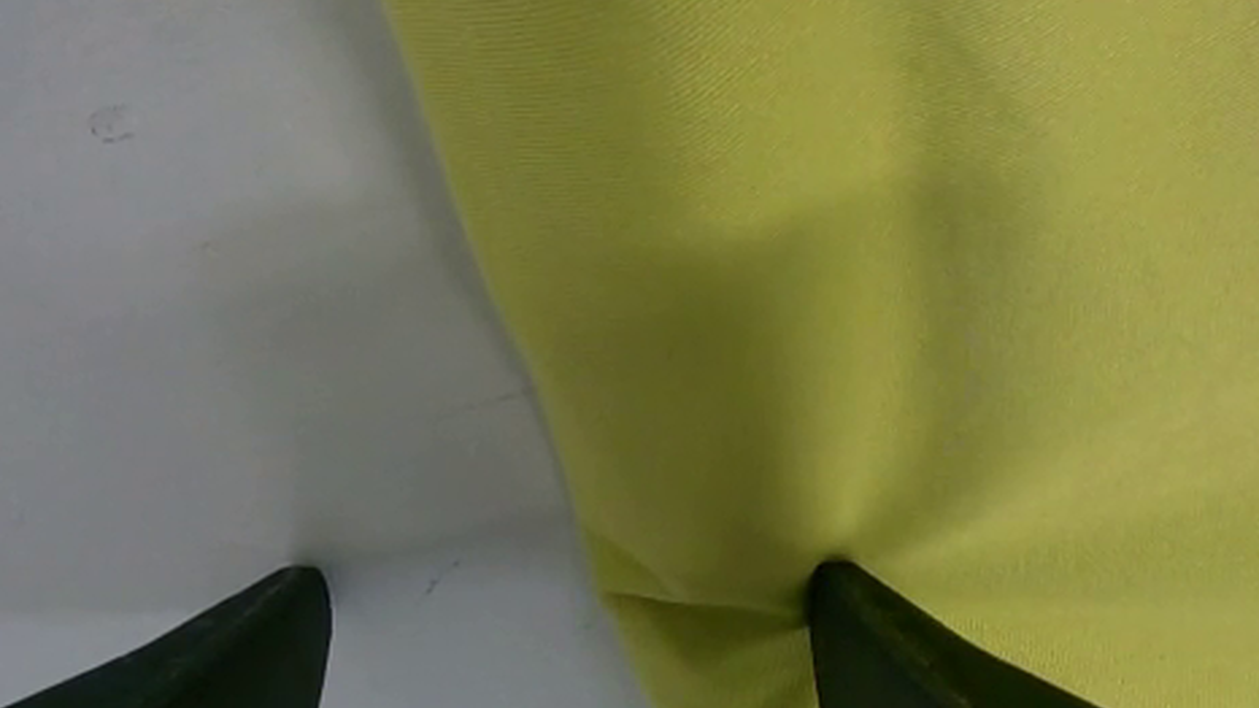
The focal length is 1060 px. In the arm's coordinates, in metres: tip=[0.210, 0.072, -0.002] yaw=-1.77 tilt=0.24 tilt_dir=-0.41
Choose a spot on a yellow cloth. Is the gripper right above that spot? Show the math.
Yellow cloth: at (960, 187)
Spot straight below the gripper: (562, 580)
Offset right in the image ≈ 0.045 m
Offset up in the image ≈ 0.058 m
Image right, in the arm's axes = (cos(yaw), sin(yaw)) = (cos(-1.77), sin(-1.77)) = (-0.198, -0.980)
Image up, in the arm's axes = (-sin(yaw), cos(yaw)) = (0.980, -0.198)
Move = offset right * image right + offset up * image up = 0.045 * (-0.198, -0.980) + 0.058 * (0.980, -0.198) = (0.048, -0.056) m
Goal = tip + move = (0.210, 0.072) + (0.048, -0.056) = (0.258, 0.016) m
Distance to move = sqrt(0.048^2 + (-0.056)^2) = 0.074 m
Lined up (within 0.02 m)? 0.074 >= 0.02, so no
